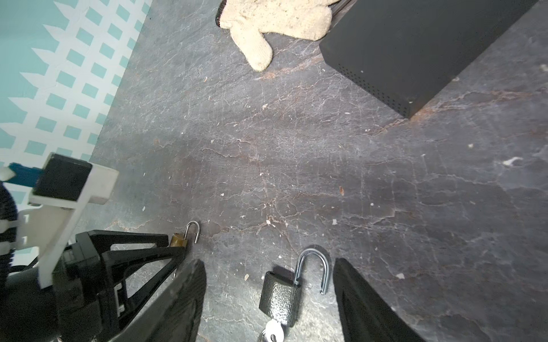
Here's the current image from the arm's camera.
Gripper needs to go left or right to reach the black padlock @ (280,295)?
right
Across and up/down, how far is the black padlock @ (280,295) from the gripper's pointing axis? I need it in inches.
right 0.4, down 3.0
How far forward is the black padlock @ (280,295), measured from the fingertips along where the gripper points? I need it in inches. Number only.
1.3
